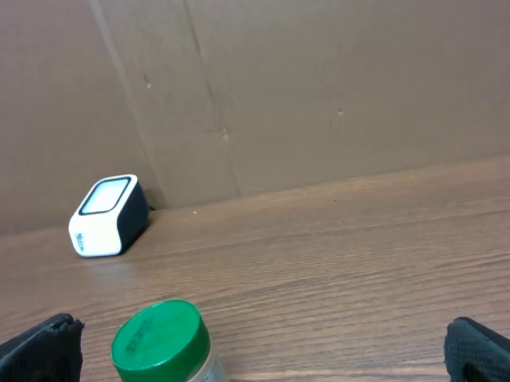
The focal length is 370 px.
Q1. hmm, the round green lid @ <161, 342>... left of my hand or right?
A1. Left.

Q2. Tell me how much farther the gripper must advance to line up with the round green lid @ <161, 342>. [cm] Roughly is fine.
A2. 11cm.

